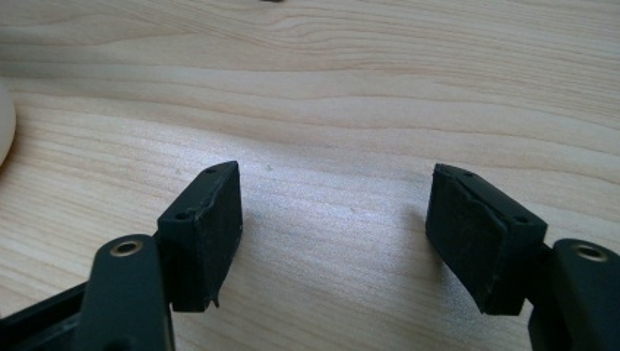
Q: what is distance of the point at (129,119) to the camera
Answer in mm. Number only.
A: 127
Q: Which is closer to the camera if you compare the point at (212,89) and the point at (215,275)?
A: point at (215,275)
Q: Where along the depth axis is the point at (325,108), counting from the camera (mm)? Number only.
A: 131
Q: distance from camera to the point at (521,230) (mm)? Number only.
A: 61
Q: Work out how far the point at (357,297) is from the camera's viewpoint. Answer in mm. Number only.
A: 96
